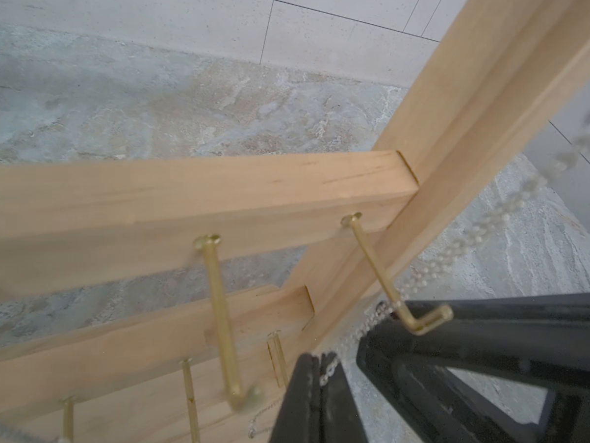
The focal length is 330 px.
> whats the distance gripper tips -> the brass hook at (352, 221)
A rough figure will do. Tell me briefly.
The brass hook at (352, 221) is located 4 centimeters from the end effector's fingertips.
